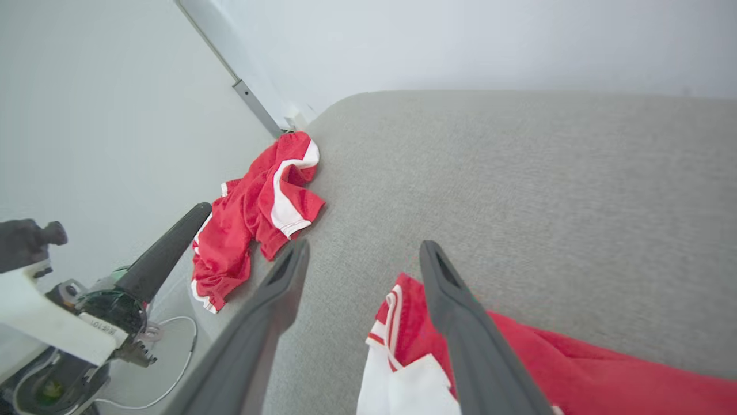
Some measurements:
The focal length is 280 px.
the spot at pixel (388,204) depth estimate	31cm.
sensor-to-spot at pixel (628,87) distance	41cm.
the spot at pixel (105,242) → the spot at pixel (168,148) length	36cm.
